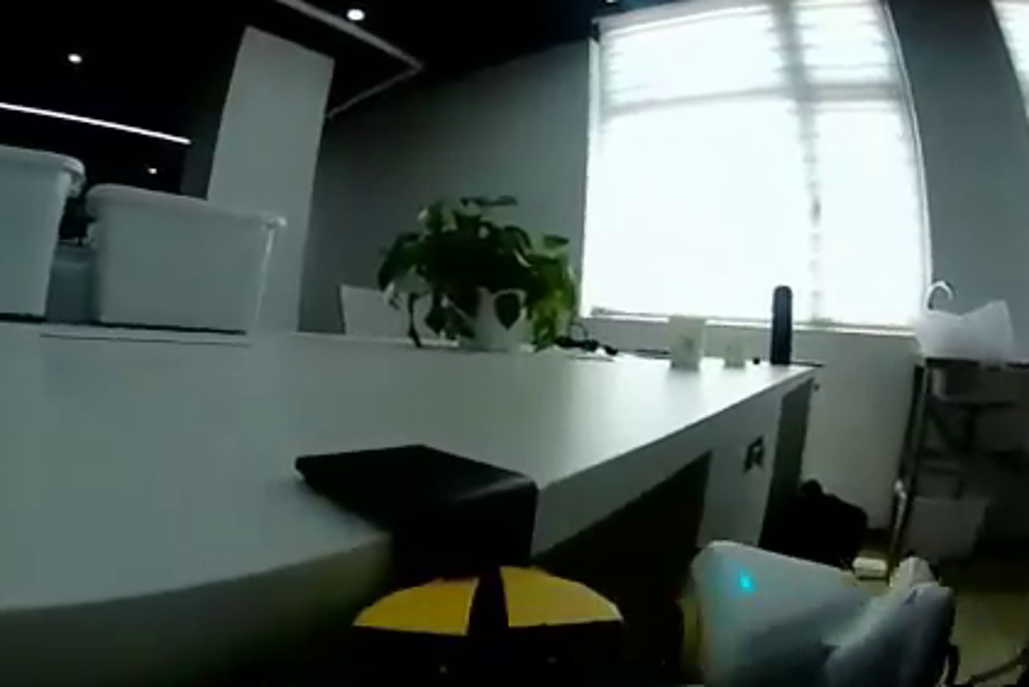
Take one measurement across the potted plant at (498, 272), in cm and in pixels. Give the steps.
Actual span ≈ 39.1 cm
Endpoints: (380, 272), (573, 272)
Apparent span = 573 − 380 = 193 px
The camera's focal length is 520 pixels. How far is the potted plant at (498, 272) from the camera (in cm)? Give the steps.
Distance = focal length × actual span / apparent span = 520 × 39.1 / 193 = 105.3 cm
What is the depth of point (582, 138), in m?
2.703
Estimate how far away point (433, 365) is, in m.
0.578
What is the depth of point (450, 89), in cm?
340.5
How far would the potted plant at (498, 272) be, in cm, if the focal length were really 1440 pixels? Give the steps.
Distance = focal length × actual span / apparent span = 1440 × 39.1 / 193 = 291.7 cm
